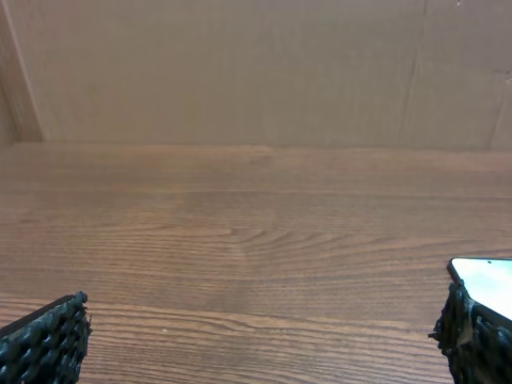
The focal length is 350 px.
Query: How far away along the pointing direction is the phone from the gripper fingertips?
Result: 16.9 cm more.
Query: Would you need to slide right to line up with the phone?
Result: Yes
